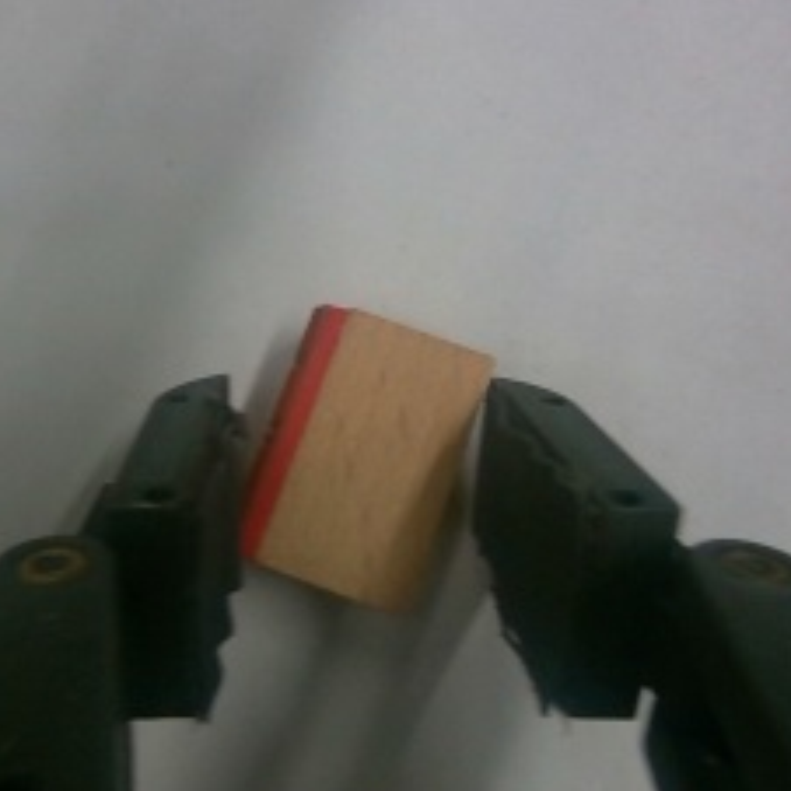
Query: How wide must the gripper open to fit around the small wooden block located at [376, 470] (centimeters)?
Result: roughly 2.4cm
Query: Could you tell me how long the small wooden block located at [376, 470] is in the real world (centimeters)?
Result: I'd put the small wooden block located at [376, 470] at 3.5cm.
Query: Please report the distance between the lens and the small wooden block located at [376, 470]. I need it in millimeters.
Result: About 97mm from the camera.
